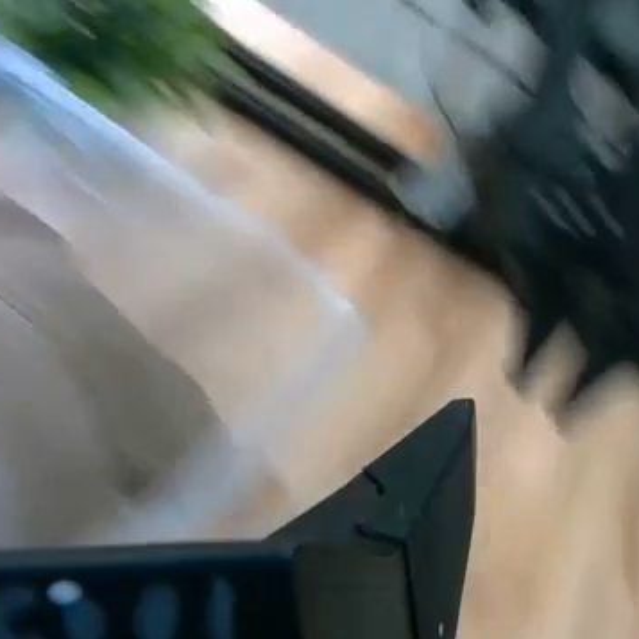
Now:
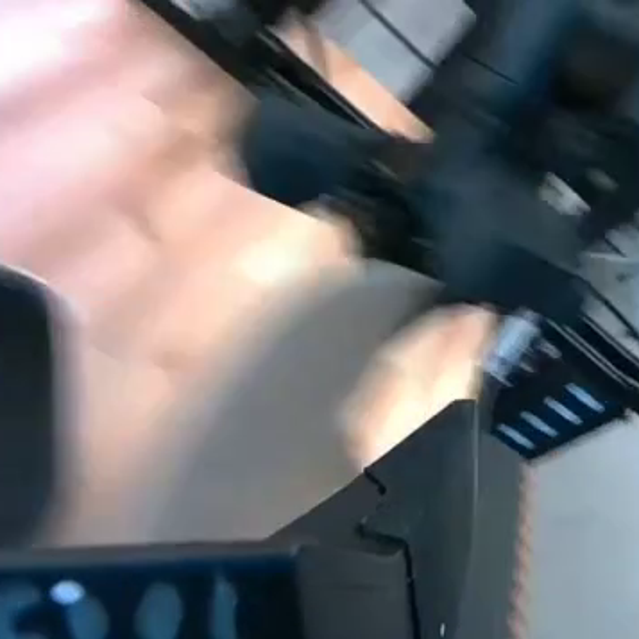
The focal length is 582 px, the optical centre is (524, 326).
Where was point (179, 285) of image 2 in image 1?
hidden
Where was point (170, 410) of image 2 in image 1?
hidden
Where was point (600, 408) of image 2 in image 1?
out of view
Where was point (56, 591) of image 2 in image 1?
on the gripper
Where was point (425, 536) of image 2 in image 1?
on the gripper
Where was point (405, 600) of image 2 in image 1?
on the gripper
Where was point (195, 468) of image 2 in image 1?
out of view
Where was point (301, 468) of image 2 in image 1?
out of view
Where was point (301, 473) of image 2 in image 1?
out of view
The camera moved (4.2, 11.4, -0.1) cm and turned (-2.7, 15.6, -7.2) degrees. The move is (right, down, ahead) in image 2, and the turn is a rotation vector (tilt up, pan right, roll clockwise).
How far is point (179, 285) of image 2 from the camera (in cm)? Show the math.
In image 1: hidden, so can't triangulate
Depth by eye: about 42.0 cm
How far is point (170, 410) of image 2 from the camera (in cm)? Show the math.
In image 1: hidden, so can't triangulate
Depth by eye: about 37.5 cm
